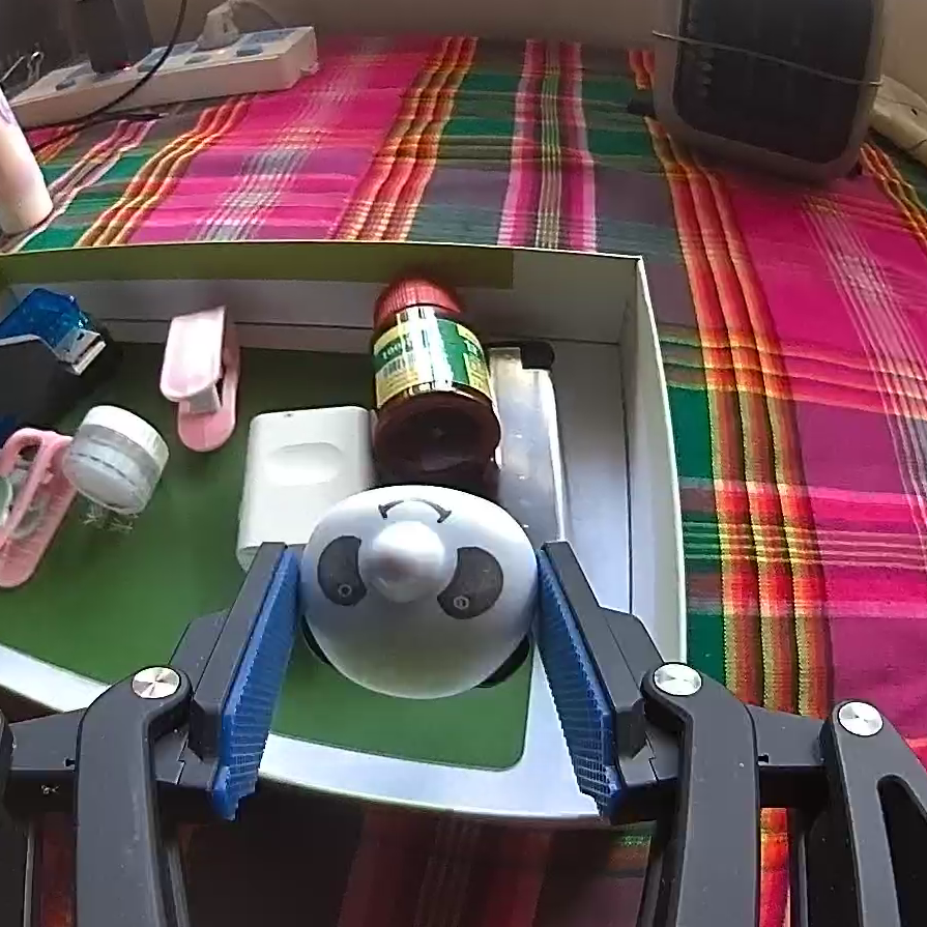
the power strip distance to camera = 37.1 cm
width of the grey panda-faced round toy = 4.2 cm
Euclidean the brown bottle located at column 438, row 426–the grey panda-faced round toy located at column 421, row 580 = 5.2 cm
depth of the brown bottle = 15.2 cm
